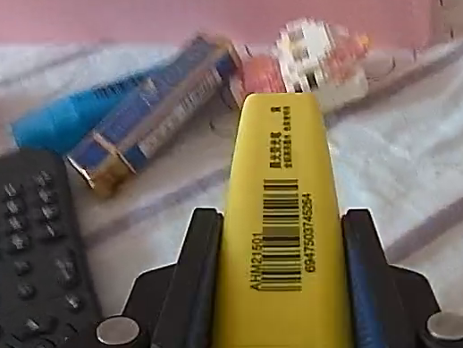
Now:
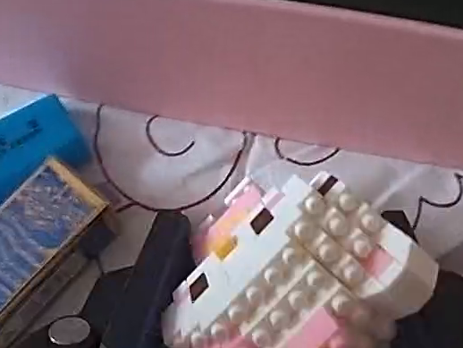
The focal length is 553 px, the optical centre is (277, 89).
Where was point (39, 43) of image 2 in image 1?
[185, 5]
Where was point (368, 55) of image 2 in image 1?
out of view
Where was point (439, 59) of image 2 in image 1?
out of view
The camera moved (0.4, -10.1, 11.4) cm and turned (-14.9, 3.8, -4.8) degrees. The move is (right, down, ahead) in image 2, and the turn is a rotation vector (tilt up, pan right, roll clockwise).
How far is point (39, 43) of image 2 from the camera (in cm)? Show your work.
Same point in image 1: (185, 5)
Lens distortion: too large to triangulate
Depth by eye ≈ 12.9 cm
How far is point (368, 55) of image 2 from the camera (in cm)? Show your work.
Same point in image 1: out of view, so can't triangulate
Depth by eye ≈ 10.9 cm
